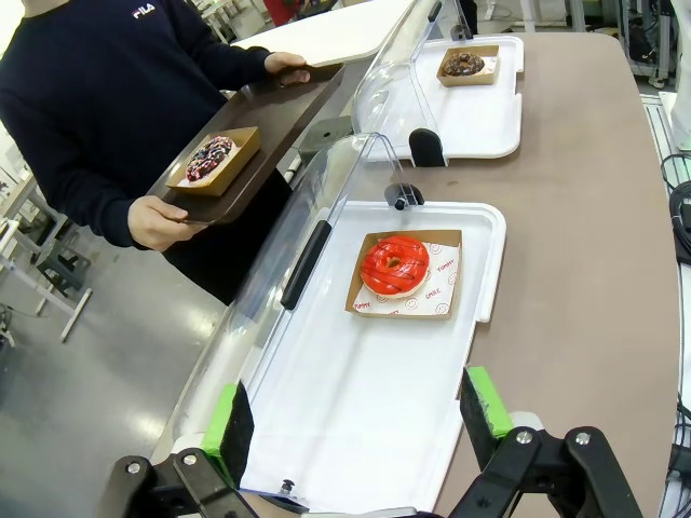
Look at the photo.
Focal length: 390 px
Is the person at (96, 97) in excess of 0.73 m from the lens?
No.
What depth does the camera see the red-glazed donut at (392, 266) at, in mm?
Roughly 522 mm.
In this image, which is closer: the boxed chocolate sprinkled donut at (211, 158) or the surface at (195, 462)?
The surface at (195, 462).
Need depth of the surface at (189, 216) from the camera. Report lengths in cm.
Roughly 50.2 cm.
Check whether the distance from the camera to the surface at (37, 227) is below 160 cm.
No.
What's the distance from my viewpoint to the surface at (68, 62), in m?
Roughly 0.456 m.
